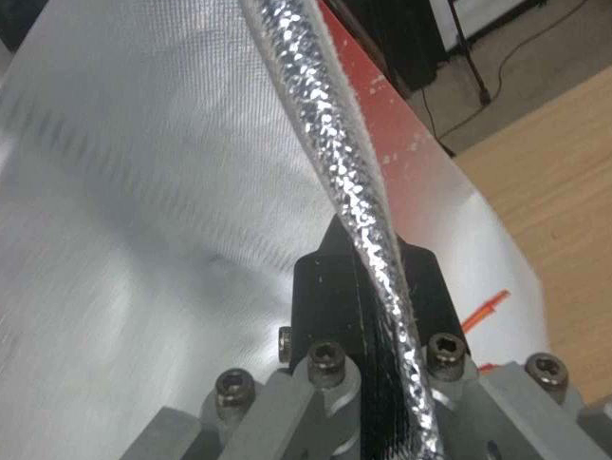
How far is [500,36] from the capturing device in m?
2.416

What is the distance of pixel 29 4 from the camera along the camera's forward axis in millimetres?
737

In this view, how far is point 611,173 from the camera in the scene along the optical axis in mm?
485

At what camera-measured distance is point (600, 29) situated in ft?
6.463

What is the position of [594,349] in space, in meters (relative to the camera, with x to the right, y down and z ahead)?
(0.243, 0.075, 0.381)

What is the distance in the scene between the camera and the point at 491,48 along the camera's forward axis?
239.7cm

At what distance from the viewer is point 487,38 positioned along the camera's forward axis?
2482 mm

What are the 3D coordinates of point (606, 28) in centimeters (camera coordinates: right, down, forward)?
(129.6, -65.2, 195.3)

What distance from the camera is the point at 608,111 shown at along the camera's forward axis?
1.776 feet

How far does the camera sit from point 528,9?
243.0 cm

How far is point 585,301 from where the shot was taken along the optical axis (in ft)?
1.351

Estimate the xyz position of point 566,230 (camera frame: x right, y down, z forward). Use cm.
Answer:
(27.1, 0.1, 47.2)
